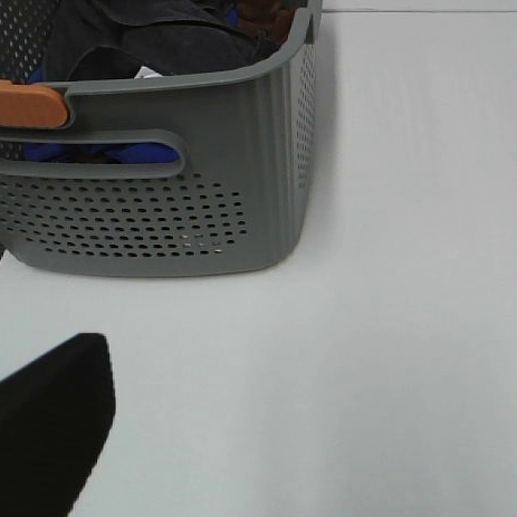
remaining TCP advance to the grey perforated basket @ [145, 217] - 24.6 cm.
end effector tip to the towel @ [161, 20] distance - 44.2 cm.
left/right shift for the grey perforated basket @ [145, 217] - Left 12.0 cm.
